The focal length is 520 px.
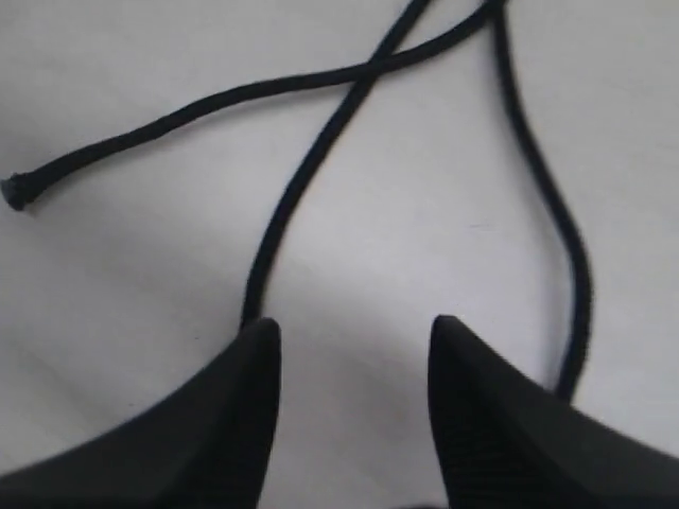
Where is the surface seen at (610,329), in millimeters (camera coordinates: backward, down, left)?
(-205, 37, -106)

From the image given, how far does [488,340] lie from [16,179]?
200 mm

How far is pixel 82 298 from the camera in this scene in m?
0.21

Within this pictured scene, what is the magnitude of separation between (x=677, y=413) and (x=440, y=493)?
9.5 cm

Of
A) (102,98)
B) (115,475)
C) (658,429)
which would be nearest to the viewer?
(115,475)

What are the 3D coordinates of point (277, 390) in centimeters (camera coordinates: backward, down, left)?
(-11.4, 3.4, 1.3)

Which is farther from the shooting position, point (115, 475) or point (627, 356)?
point (627, 356)

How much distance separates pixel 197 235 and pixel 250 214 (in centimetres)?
2.3

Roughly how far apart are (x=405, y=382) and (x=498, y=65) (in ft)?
0.45

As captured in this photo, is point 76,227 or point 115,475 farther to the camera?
point 76,227

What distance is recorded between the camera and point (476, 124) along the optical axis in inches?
8.57

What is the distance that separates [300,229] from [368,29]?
0.299 feet

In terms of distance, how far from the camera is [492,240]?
0.692 feet

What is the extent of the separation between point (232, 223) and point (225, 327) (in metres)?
0.04

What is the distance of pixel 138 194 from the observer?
0.717 ft

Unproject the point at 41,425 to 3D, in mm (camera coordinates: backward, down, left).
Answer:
(-208, 76, 117)

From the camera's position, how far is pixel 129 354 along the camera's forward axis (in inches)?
8.27

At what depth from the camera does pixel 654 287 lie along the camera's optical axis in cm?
20.6

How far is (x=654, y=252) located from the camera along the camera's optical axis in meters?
0.21

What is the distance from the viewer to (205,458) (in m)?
0.06

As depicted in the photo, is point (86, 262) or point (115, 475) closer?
point (115, 475)

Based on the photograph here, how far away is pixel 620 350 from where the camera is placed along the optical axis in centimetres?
20.3

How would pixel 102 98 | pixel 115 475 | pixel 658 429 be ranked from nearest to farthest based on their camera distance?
pixel 115 475 < pixel 658 429 < pixel 102 98
